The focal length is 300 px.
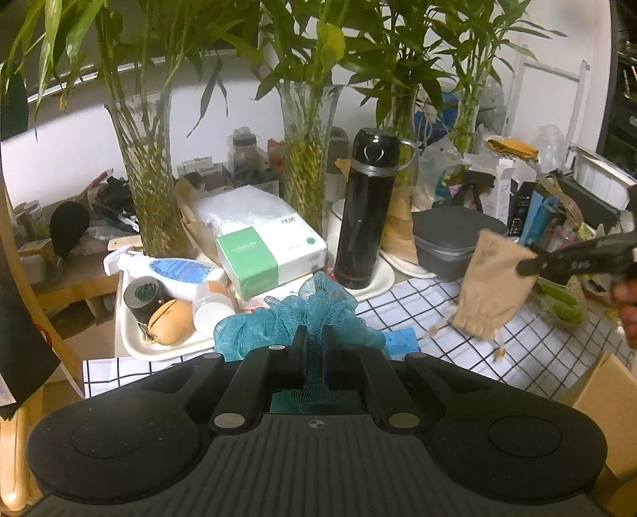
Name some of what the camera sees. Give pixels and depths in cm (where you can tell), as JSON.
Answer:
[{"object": "teal mesh bath pouf", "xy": [314, 310]}, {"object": "checked cloth", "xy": [418, 310], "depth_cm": 43.7}, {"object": "pouch", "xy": [494, 286], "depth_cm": 31.7}, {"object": "cardboard box", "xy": [609, 405]}, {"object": "black thermos", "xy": [368, 207], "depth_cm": 39.1}, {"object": "white tray", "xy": [135, 341], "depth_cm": 33.5}]

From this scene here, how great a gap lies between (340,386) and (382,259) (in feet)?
1.44

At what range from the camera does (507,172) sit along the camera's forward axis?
555 millimetres

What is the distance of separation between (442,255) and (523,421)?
1.418 ft

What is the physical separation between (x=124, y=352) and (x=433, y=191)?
2.279ft

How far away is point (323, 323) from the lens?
13.9 centimetres

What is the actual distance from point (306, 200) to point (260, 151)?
0.39 m

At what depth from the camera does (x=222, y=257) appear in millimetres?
392

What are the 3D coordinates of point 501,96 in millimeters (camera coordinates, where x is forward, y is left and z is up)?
(1020, -872, 795)

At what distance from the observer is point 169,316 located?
337 millimetres

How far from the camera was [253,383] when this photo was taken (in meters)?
0.07

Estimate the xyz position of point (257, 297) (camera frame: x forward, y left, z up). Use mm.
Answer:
(396, 79, -45)

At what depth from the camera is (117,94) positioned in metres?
0.28

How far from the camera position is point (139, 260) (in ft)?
1.37

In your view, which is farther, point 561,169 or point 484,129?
point 484,129

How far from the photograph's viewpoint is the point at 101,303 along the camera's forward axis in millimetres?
618

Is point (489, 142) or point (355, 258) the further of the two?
point (489, 142)

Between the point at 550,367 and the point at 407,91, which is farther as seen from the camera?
the point at 407,91
